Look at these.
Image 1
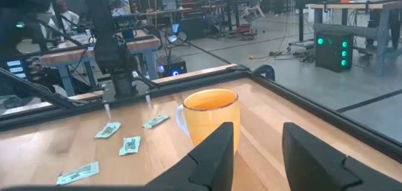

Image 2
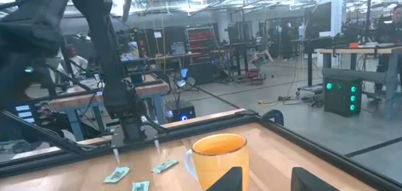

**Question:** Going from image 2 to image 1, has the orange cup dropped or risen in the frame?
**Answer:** Risen.

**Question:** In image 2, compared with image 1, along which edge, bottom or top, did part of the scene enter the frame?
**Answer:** Top.

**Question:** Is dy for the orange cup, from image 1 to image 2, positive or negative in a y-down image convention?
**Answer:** Positive.

